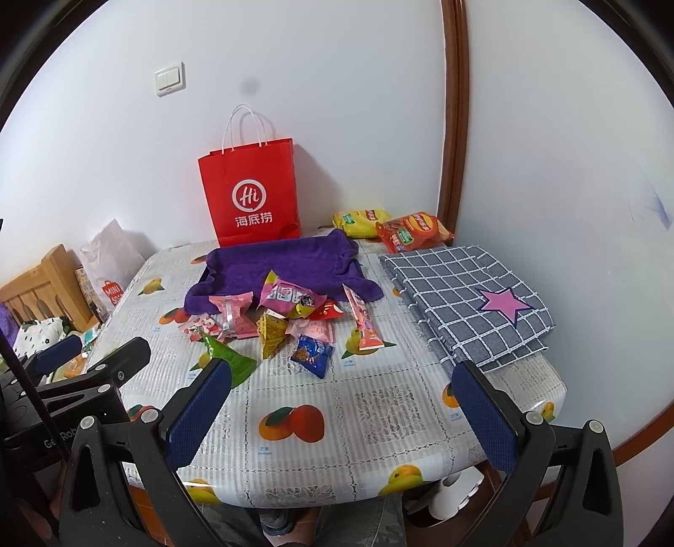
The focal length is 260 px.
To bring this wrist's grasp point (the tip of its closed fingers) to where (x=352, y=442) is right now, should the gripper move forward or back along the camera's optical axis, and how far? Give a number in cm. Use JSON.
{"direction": "forward", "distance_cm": 14.2}

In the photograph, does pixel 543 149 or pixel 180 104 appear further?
pixel 180 104

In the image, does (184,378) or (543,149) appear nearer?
(184,378)

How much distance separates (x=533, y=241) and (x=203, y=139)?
87.0 centimetres

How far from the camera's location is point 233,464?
23.8cm

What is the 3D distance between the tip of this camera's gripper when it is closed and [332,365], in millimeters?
250

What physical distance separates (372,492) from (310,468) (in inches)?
3.09

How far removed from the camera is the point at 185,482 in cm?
20.6

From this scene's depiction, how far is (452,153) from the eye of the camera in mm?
666

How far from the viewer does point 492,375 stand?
330mm

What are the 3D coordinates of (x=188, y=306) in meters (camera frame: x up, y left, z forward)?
(-0.038, 0.306, 0.453)

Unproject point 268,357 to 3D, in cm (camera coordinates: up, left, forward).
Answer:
(-11.0, 11.5, 38.3)

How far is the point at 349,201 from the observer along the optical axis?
29.75 inches

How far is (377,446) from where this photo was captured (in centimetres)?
26.5

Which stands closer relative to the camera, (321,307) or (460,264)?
(321,307)

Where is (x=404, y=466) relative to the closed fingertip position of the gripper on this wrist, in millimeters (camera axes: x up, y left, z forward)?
(-171, -70, 113)

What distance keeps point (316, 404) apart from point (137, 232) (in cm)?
80.8

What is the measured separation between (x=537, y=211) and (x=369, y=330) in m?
0.454

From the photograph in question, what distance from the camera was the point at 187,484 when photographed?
205 millimetres

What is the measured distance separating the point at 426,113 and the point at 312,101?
331 mm

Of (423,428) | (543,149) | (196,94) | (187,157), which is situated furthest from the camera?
(187,157)

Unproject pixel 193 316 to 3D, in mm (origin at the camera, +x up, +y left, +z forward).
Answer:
(-59, 295, 455)

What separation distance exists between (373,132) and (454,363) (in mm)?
624

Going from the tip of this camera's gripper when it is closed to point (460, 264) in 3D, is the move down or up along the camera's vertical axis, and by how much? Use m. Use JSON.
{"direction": "up", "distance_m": 0.088}

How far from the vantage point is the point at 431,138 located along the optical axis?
663 mm

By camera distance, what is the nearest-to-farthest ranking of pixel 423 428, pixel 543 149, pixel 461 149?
pixel 423 428
pixel 543 149
pixel 461 149

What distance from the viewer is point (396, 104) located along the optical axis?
1.925 feet
